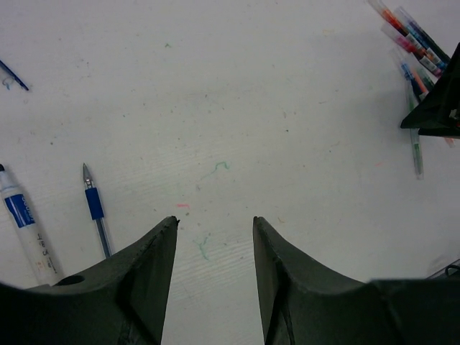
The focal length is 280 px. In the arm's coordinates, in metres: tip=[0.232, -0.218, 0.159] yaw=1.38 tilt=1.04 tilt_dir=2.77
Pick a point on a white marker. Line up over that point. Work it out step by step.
White marker: at (31, 236)
Spot straight below the gripper: (180, 222)
Offset right in the image ~ -0.127 m
Offset up in the image ~ -0.013 m
Image right, in the arm's axes = (cos(yaw), sin(yaw)) = (cos(1.38), sin(1.38)) = (0.190, 0.982)
Image up, in the arm's axes = (-sin(yaw), cos(yaw)) = (-0.982, 0.190)
Move = offset right * image right + offset up * image up = -0.127 * (0.190, 0.982) + (-0.013) * (-0.982, 0.190) = (-0.011, -0.127) m
Goal = tip + move = (0.232, -0.218) + (-0.011, -0.127) = (0.221, -0.345) m
Length of the move = sqrt((-0.011)**2 + (-0.127)**2) = 0.127 m
Lined up before the move (within 0.02 m)? 0.127 >= 0.02, so no
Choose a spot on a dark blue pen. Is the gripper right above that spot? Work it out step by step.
Dark blue pen: at (95, 205)
Spot straight below the gripper: (180, 222)
Offset right in the image ~ -0.080 m
Offset up in the image ~ 0.015 m
Image right, in the arm's axes = (cos(yaw), sin(yaw)) = (cos(1.38), sin(1.38)) = (0.190, 0.982)
Image up, in the arm's axes = (-sin(yaw), cos(yaw)) = (-0.982, 0.190)
Move = offset right * image right + offset up * image up = -0.080 * (0.190, 0.982) + 0.015 * (-0.982, 0.190) = (-0.030, -0.076) m
Goal = tip + move = (0.232, -0.218) + (-0.030, -0.076) = (0.202, -0.294) m
Length of the move = sqrt((-0.030)**2 + (-0.076)**2) = 0.082 m
Lined up (within 0.02 m)? 0.082 >= 0.02, so no
